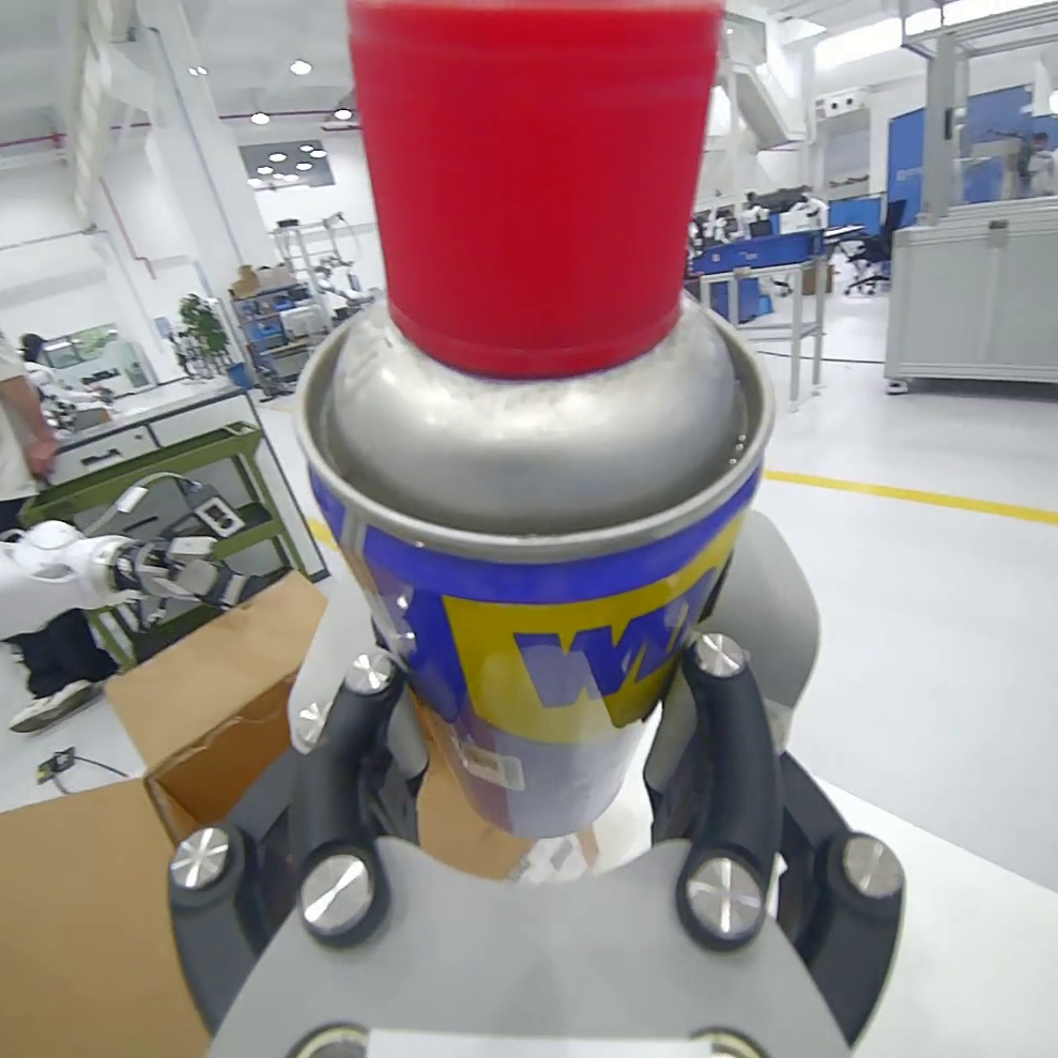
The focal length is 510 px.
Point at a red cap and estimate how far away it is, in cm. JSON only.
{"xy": [534, 139], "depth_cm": 4.3}
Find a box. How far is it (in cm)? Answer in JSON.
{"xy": [96, 1029], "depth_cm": 23.3}
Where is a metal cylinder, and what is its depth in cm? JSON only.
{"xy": [534, 542], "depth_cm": 5.6}
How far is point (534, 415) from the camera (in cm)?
5.7
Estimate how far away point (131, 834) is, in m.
0.372
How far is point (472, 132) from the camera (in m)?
0.043
